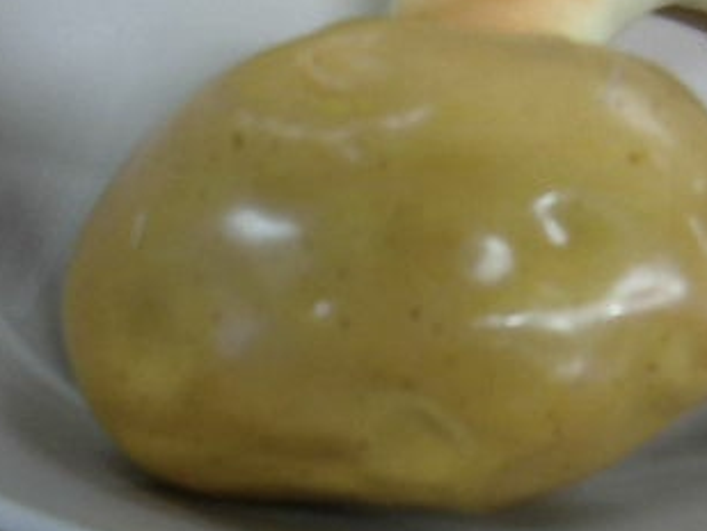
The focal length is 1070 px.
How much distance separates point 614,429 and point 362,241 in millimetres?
39

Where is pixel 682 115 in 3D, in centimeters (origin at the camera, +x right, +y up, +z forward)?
(4.3, 2.0, 14.1)

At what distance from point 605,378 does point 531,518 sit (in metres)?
0.029

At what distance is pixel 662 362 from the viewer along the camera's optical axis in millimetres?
131

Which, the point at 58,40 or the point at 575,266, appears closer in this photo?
the point at 575,266

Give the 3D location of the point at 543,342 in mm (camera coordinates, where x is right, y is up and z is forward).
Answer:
(22, -9, 125)

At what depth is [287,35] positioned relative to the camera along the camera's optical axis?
0.619 ft

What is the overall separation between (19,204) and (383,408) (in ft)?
0.285

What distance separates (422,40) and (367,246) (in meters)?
0.031

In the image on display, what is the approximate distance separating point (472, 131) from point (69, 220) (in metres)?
0.084

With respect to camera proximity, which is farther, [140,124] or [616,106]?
[140,124]

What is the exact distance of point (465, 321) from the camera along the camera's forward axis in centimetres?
12.4

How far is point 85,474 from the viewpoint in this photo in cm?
15.2

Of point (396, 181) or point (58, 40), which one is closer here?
point (396, 181)

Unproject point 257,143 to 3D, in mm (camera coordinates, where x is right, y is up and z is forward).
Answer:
(-12, 15, 136)

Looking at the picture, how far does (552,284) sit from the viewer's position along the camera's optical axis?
4.95 inches

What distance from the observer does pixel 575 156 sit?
0.431ft

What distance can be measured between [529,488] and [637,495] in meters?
0.029

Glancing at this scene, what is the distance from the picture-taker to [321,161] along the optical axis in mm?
133

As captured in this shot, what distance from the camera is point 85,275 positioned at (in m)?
0.147

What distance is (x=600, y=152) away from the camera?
13.2 centimetres
